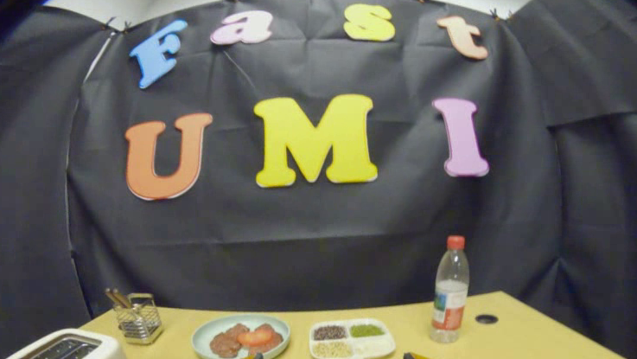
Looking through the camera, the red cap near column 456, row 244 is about 432 mm away.
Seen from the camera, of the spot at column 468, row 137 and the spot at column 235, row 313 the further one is the spot at column 468, row 137.
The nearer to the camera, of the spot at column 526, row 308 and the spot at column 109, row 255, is the spot at column 526, row 308.
